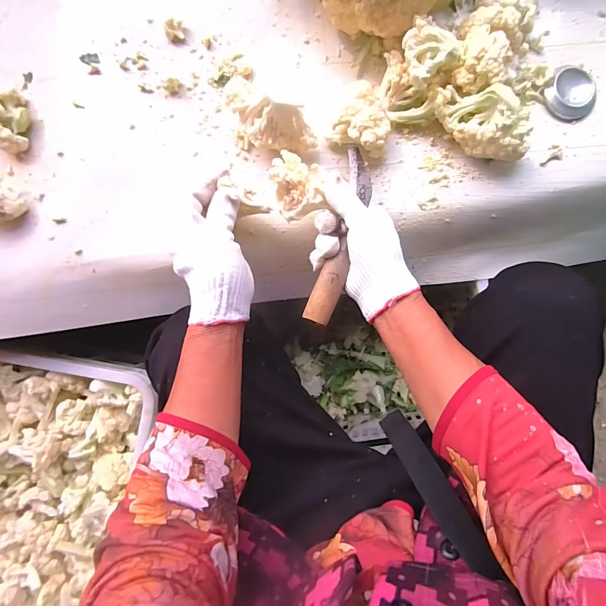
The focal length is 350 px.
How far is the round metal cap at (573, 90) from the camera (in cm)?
40.7
